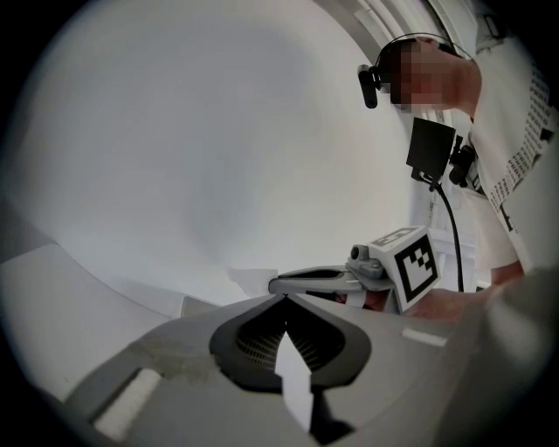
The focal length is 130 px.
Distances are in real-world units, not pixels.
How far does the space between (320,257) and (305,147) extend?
0.33 m

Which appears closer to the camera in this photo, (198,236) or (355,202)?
(198,236)

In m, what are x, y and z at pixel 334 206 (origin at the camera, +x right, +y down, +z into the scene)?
(0.175, -0.060, 0.412)

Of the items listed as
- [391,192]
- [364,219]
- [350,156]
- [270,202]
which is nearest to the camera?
[270,202]

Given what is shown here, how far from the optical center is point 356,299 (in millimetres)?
122

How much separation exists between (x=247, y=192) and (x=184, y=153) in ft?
0.47

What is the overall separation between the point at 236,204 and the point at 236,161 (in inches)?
3.45

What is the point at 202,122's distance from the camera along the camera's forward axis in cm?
19.3

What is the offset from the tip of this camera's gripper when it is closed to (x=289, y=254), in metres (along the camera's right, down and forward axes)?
(0.014, 0.027, 0.239)

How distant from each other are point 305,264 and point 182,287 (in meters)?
0.32

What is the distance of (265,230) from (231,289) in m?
0.16

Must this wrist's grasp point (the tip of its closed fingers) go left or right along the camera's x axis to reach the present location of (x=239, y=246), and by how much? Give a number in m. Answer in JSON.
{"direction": "left", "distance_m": 0.099}

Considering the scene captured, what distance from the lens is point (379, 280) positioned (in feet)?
0.38

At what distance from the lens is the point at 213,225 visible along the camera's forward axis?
24.3 cm

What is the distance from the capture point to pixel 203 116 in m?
0.19

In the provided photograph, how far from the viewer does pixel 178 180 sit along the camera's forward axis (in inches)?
7.71

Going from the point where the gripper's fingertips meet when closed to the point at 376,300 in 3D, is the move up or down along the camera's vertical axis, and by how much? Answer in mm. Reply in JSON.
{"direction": "down", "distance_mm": 33}

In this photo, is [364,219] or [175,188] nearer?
[175,188]

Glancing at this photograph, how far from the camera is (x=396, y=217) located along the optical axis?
2.669 ft

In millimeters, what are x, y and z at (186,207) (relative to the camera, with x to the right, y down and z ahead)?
(-175, -32, 212)

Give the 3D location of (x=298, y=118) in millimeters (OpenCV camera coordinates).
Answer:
(45, -287, 297)

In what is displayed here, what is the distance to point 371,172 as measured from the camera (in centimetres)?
52.5

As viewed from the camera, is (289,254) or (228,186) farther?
(289,254)

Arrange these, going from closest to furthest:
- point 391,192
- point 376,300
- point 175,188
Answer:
point 376,300
point 175,188
point 391,192

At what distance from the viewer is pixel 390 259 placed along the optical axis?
110mm

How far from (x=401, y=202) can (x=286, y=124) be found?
3.680 feet

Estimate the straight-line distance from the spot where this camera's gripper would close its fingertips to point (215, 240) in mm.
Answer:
200
